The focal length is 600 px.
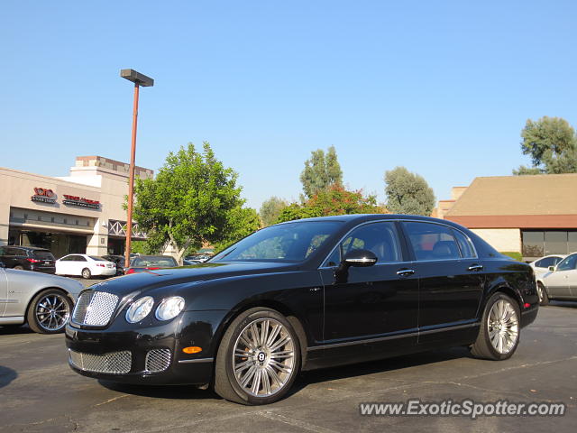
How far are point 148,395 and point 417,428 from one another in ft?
7.59

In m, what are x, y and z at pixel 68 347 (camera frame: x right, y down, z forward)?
(-1.89, 1.13, 5.14)

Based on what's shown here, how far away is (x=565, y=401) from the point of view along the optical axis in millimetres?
4949

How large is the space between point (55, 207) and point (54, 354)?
4111 centimetres

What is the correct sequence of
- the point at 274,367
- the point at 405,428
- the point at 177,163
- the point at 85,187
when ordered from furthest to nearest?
the point at 85,187 → the point at 177,163 → the point at 274,367 → the point at 405,428

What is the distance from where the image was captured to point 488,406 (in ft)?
15.7

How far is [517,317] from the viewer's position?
7047 millimetres

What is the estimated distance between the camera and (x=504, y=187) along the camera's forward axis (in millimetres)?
44938

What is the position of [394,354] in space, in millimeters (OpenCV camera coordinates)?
(1022, 1327, 5762)

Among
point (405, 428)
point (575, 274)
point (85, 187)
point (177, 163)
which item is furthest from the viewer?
point (85, 187)

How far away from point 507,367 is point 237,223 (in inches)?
1363

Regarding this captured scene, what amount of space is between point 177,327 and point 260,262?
1.27 metres

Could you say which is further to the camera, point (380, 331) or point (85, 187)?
point (85, 187)

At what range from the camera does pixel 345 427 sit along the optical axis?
4164mm

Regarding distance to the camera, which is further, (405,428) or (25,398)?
(25,398)

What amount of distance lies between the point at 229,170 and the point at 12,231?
17105mm

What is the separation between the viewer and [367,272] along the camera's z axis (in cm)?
564

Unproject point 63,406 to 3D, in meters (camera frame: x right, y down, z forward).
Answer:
(-1.82, 1.53, 4.82)

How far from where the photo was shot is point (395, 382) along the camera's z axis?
561 cm

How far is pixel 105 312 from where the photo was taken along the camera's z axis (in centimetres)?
484

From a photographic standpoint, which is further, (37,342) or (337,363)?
(37,342)

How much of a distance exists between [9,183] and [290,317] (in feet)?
136

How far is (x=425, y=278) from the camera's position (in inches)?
238
